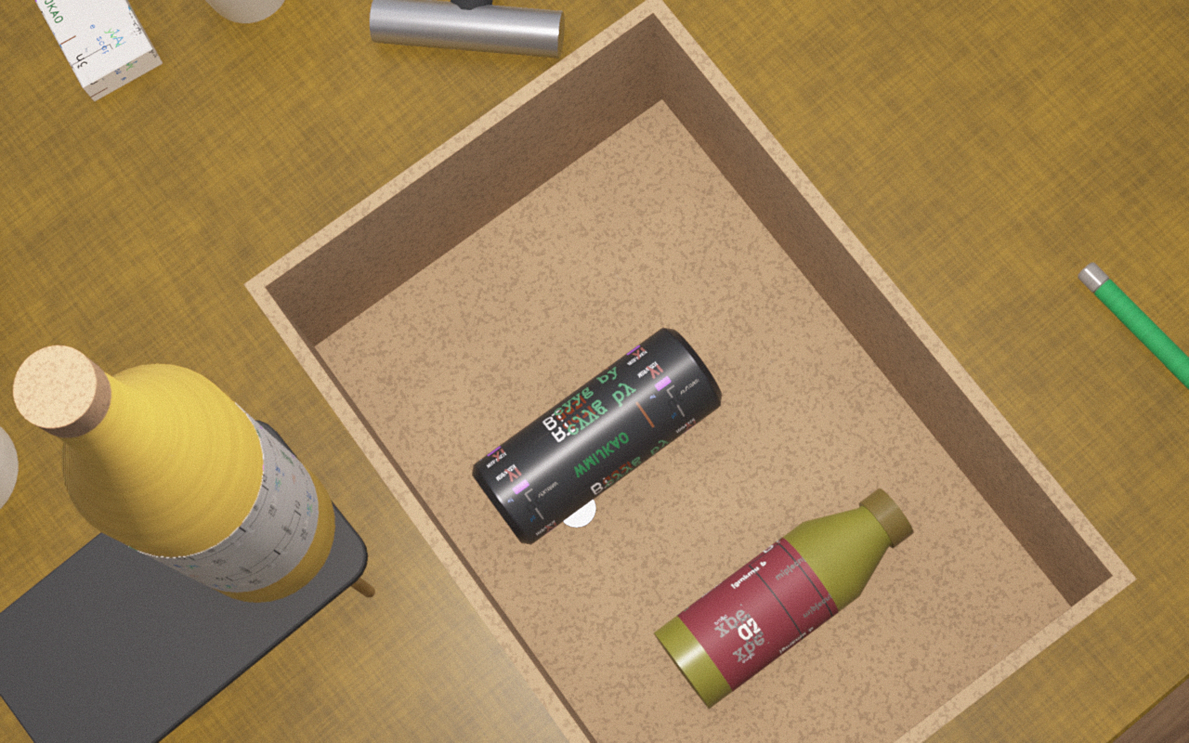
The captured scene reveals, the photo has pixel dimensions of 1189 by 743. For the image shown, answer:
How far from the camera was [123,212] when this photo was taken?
110.7cm

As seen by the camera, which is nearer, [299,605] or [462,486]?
[299,605]

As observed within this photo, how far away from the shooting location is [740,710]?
1008 mm

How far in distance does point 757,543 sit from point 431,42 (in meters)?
0.345

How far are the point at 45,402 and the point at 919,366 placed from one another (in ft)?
1.524

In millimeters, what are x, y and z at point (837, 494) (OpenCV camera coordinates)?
(132, 67, 1033)

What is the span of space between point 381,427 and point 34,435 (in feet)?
0.653

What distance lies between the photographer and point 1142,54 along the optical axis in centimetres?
108.5

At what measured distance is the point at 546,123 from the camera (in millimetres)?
1018

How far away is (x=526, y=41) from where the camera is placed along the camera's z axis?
109.1cm

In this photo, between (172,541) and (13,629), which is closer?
(172,541)

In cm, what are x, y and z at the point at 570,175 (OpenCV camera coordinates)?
(-1.4, -11.3, 108.9)

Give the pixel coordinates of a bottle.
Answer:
(180, 473)

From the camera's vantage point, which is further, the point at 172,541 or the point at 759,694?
the point at 759,694

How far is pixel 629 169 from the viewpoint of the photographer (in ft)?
3.568

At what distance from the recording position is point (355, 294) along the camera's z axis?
104.9cm

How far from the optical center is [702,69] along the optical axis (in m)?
0.974

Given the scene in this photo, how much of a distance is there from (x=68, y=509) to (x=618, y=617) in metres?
0.315
